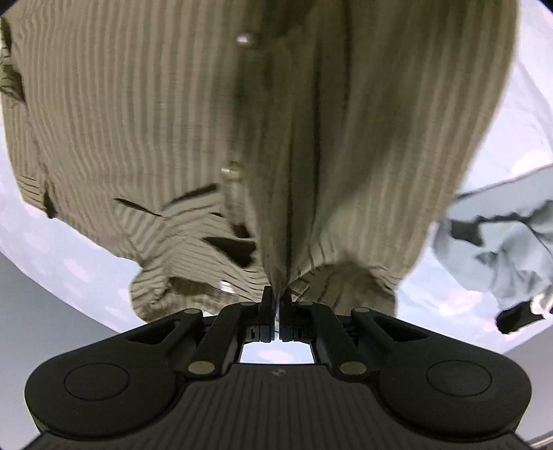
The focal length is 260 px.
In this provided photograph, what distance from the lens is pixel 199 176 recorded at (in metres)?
0.177

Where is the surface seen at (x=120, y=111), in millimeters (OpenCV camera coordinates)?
(-113, -82, 141)

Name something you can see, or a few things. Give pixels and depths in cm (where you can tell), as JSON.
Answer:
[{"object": "beige striped button shirt", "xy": [145, 104], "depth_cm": 13.8}, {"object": "pale grey-blue garment", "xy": [501, 249]}]

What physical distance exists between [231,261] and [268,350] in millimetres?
294

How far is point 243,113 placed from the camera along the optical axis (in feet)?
0.463

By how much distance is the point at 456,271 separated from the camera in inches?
7.40

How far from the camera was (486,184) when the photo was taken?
13.3cm

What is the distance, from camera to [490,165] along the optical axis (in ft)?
0.401

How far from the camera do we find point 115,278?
33.8cm

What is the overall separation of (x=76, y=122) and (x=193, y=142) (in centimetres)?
11.3

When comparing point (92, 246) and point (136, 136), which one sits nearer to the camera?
point (136, 136)

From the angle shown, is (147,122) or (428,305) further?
(428,305)

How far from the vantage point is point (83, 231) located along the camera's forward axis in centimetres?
25.9

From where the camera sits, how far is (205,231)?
21.2 cm

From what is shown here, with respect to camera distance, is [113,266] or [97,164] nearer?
[97,164]

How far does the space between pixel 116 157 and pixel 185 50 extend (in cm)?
10.8

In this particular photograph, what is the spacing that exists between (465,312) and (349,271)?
0.218 meters

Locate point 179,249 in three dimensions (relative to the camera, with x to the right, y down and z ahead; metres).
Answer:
(-0.097, 0.023, 0.234)
